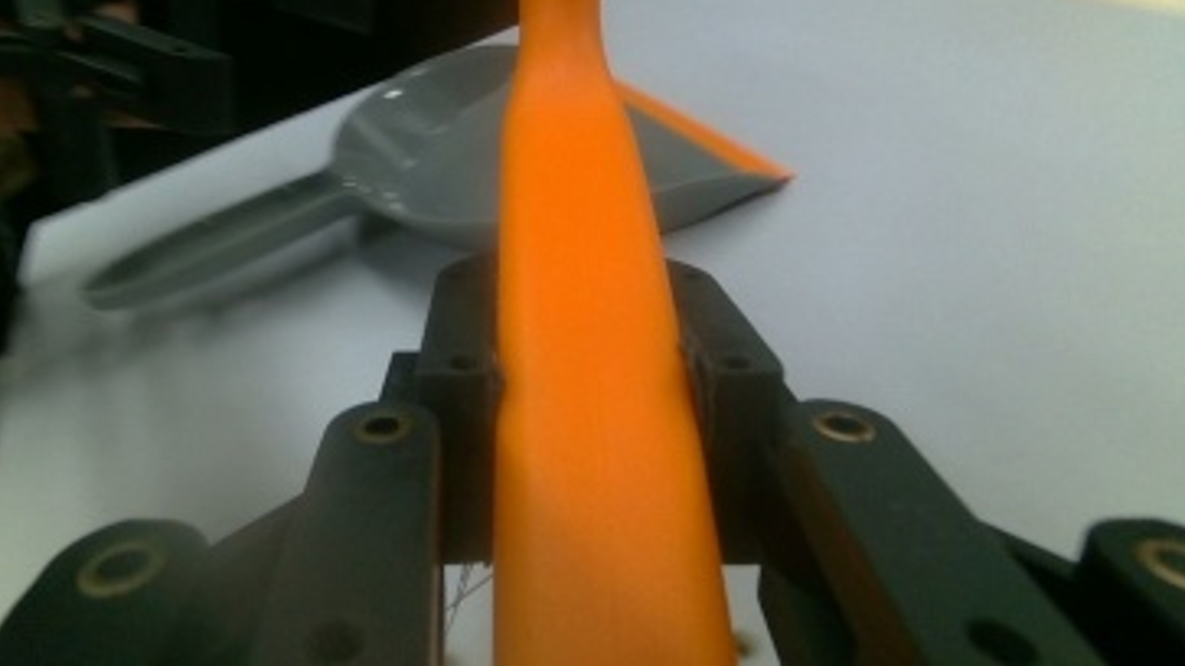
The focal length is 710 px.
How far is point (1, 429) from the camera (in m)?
0.270
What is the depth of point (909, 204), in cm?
24.6
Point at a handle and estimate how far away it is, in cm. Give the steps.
Location: (239, 233)
Endpoints: (87, 300), (345, 189)
Apparent size = √((345 - 87)² + (300 - 189)²) = 281 px
Real size ≈ 10.0 cm
Depth = focal length × real size / apparent size = 710 × 10.0 / 281 = 25.3 cm
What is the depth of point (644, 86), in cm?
35.6
